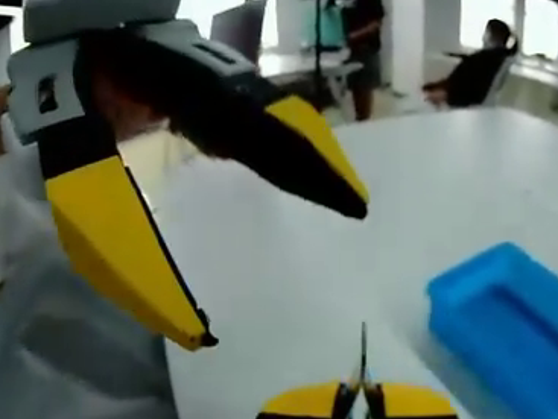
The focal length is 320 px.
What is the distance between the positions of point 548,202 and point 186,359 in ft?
1.91

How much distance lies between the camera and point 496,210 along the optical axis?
1.354ft

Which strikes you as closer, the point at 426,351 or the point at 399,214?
the point at 426,351

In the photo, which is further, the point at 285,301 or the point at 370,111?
the point at 370,111

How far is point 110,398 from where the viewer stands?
0.792 feet

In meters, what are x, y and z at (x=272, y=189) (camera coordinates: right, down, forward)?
(-0.011, -0.035, 0.555)

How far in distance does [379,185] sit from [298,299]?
0.27 meters

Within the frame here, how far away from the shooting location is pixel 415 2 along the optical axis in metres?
2.87

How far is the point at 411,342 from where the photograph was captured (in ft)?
0.86

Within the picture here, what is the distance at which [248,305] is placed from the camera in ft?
1.10

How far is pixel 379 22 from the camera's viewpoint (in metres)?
2.09

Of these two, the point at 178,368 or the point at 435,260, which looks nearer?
the point at 178,368

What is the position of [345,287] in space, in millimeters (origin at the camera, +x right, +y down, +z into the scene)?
(71, 85, 338)

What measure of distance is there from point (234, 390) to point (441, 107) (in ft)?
5.78

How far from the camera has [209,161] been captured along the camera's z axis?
71.4 centimetres

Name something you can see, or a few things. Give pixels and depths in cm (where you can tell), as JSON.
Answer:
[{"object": "white table", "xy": [535, 185], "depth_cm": 45.4}, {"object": "tweezers", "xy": [364, 360]}]

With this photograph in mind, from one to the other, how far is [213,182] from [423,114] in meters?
0.64

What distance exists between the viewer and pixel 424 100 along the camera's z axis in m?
1.67
